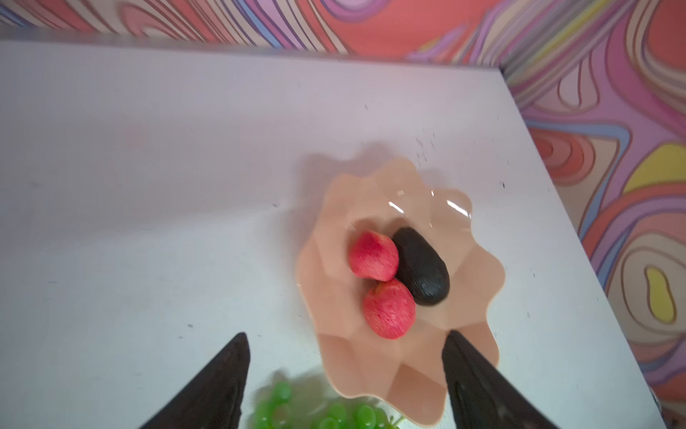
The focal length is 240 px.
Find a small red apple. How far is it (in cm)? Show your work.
Pixel: (389, 309)
Edges: (369, 325), (411, 294)
Apparent size = sqrt((411 - 369)^2 + (325 - 294)^2) = 52 px
Actual size: about 5.4 cm
Depth = focal length * actual size / apparent size = 240 * 5.4 / 52 = 24.9 cm
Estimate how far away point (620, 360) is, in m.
0.411
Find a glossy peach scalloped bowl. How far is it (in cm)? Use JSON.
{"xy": [391, 370], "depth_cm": 25.5}
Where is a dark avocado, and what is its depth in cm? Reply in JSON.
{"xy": [422, 271], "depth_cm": 27.3}
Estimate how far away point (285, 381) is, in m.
0.249
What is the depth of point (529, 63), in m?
0.566
